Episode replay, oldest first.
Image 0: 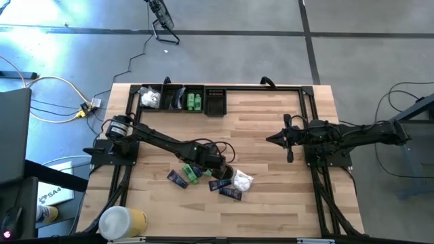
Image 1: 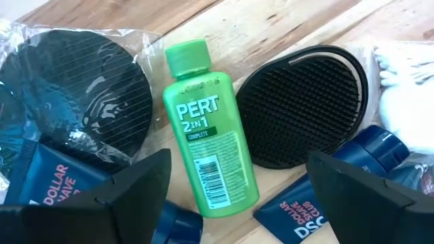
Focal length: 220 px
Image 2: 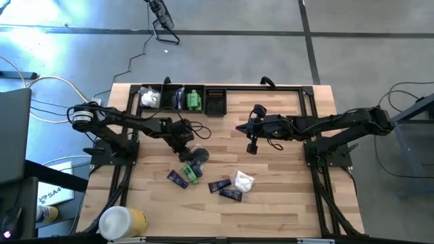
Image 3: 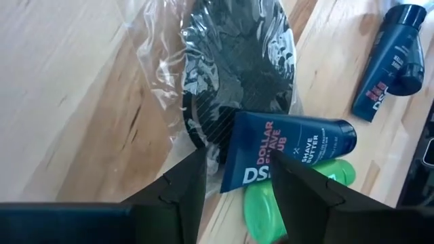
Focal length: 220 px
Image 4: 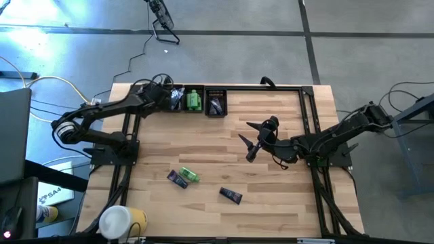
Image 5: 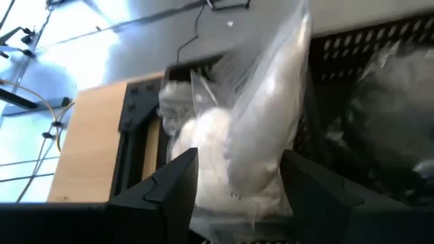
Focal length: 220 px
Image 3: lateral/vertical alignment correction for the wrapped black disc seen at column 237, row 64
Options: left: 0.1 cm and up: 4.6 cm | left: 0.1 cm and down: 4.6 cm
left: 0.1 cm and up: 4.6 cm
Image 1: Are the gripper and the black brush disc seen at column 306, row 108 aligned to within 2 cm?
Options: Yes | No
No
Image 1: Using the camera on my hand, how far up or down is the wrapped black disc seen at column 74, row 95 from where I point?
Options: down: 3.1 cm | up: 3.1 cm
up: 3.1 cm
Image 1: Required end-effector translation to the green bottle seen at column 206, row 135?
Left: 1.6 cm, up: 1.0 cm and forward: 0.9 cm
